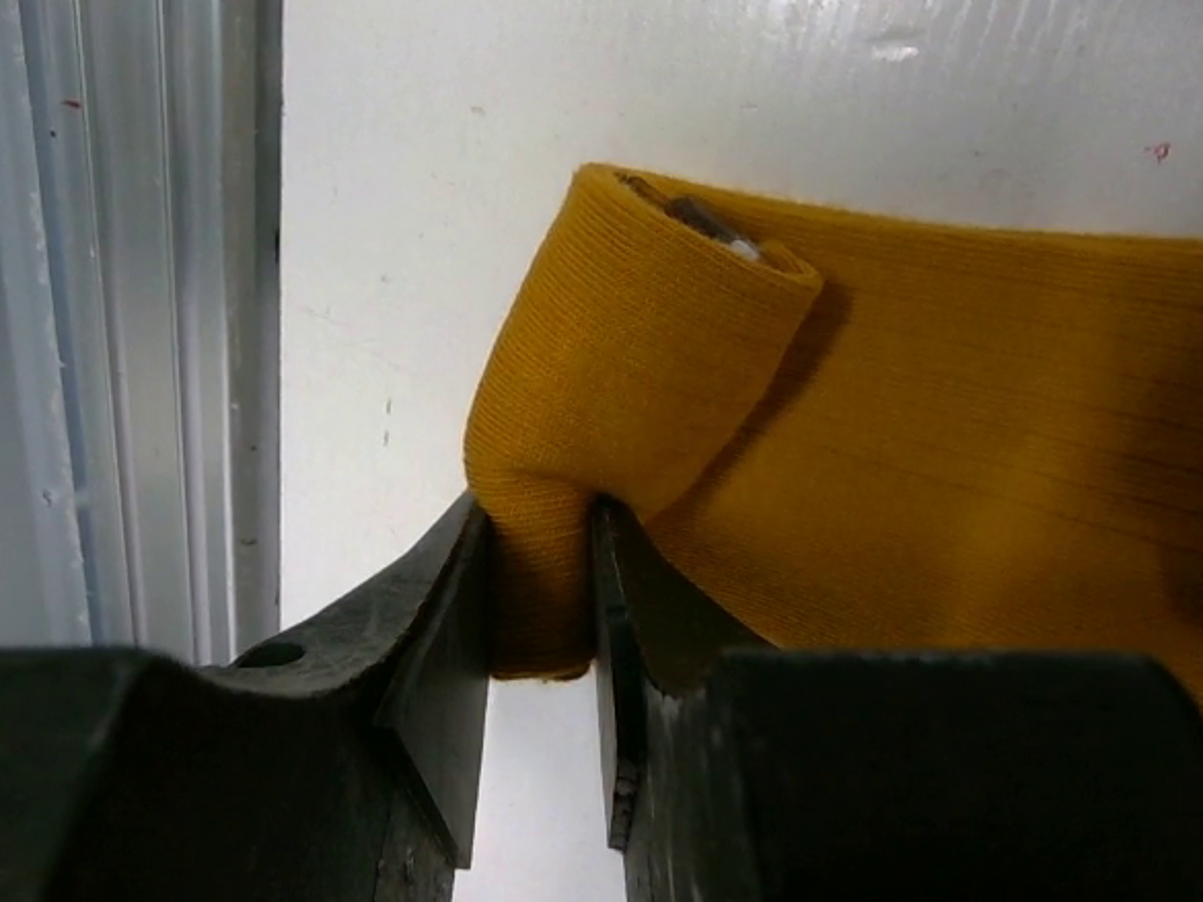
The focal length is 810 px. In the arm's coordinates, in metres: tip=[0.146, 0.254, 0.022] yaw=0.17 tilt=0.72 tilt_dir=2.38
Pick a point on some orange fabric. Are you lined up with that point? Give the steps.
Orange fabric: at (938, 438)
Spot straight below the gripper: (586, 473)
Gap right in the image ≈ 0.064 m
Gap up in the image ≈ 0.022 m
Image right, in the arm's axes = (cos(yaw), sin(yaw)) = (cos(0.17), sin(0.17)) = (0.986, 0.169)
Image up, in the arm's axes = (-sin(yaw), cos(yaw)) = (-0.169, 0.986)
Move = gap right × image right + gap up × image up = 0.064 × (0.986, 0.169) + 0.022 × (-0.169, 0.986) = (0.059, 0.033) m
New position = tip + move = (0.146, 0.254) + (0.059, 0.033) = (0.205, 0.287) m
Length of the move = √(0.059² + 0.033²) = 0.068 m
Lined up (within 0.02 m)? 0.068 ≥ 0.02, so no
